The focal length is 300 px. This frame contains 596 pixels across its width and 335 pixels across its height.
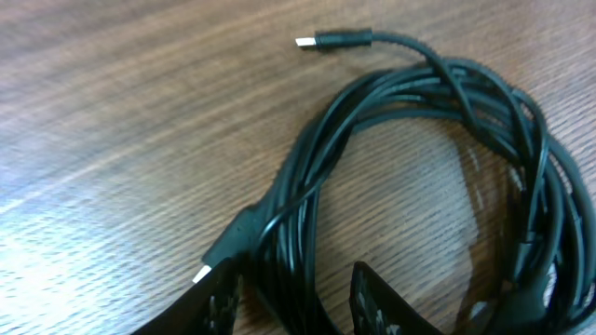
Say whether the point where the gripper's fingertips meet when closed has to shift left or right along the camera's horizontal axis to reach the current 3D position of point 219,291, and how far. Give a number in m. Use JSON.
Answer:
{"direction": "left", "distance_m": 0.018}

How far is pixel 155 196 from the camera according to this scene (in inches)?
4.06

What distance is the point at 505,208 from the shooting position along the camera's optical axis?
130 mm

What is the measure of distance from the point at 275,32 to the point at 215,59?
1.04 inches

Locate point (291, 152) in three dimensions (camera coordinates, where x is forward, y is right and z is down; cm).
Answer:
(11.4, -0.2, -0.6)

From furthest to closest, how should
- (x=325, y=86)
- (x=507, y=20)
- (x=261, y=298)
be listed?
(x=507, y=20) → (x=325, y=86) → (x=261, y=298)

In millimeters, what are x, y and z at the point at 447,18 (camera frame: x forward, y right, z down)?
(138, 69, -69)

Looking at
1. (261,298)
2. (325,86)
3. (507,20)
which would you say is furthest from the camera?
(507,20)

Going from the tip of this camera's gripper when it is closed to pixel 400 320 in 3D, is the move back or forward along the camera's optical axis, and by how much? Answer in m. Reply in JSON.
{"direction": "back", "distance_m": 0.036}

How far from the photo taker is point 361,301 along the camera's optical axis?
0.08 meters

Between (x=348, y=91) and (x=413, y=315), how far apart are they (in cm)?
7.5

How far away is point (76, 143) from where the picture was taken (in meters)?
0.10

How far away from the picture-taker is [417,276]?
11.8 cm

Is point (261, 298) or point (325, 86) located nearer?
point (261, 298)

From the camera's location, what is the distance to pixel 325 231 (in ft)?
0.37

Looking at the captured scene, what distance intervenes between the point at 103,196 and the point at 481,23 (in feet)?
0.58

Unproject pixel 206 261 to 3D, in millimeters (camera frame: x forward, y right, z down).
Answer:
(101, -31, 31)

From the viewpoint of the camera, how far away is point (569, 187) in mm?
127

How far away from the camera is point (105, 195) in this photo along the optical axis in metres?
0.10

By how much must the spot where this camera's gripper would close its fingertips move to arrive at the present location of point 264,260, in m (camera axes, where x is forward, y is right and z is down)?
(0.003, -0.010, -0.004)

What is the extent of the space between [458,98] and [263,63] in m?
0.08

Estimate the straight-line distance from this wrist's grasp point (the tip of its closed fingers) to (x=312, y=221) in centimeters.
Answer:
1.8

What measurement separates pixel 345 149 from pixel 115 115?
84mm

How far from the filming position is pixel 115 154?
0.10 meters

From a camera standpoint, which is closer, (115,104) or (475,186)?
(115,104)

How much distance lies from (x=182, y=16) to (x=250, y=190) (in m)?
0.07

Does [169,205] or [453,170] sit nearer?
[169,205]
